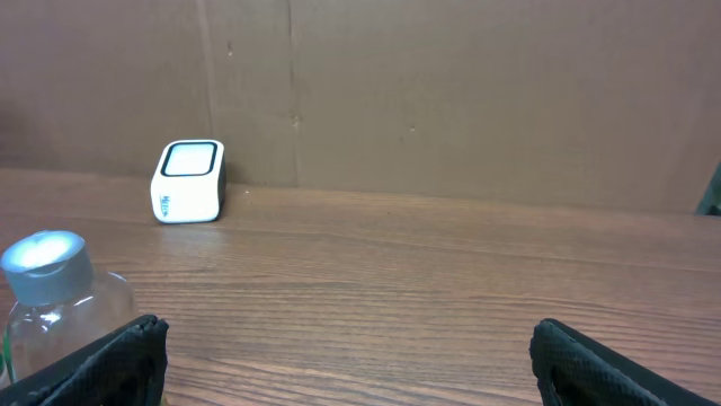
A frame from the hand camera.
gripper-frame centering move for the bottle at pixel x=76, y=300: Left by 13.9 centimetres and down by 4.7 centimetres.
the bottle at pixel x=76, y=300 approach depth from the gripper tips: 6.9 centimetres.
